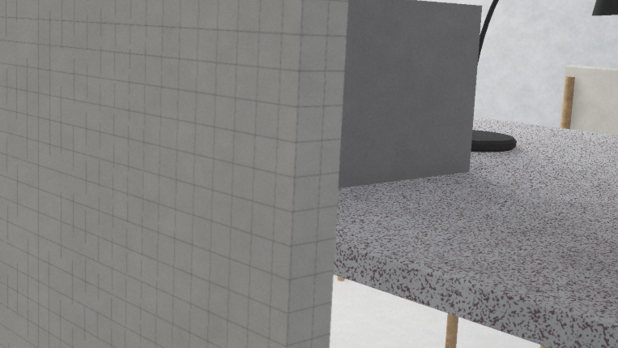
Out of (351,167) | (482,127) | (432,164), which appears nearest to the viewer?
(351,167)

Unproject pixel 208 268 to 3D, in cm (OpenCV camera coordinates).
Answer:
(-3.5, 3.3, 30.7)

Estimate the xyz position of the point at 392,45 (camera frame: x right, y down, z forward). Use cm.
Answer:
(9.9, -15.2, 103.6)

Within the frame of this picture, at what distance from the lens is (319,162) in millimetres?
278

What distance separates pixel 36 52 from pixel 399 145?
72.2cm

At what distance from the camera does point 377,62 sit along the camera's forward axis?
102.4cm

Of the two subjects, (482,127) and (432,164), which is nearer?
(432,164)

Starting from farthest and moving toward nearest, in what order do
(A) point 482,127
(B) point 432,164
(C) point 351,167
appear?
(A) point 482,127, (B) point 432,164, (C) point 351,167

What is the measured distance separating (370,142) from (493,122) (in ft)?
2.841

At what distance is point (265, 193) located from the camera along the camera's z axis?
0.281 meters

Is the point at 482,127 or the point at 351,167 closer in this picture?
the point at 351,167

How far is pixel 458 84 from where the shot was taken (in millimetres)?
1132

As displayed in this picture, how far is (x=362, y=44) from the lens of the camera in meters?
1.002

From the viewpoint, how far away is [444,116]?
3.684 feet

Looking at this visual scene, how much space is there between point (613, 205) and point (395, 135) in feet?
0.862

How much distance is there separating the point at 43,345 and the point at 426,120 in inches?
29.83

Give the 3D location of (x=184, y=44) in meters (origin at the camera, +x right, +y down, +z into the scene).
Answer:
(-0.044, -0.046, 0.307)

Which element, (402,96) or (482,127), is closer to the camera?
(402,96)

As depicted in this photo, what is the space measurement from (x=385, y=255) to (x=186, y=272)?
1.385 feet

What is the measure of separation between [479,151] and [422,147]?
301mm

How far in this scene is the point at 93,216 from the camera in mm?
364

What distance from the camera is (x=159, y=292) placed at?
33.2cm

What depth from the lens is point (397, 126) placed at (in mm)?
1064
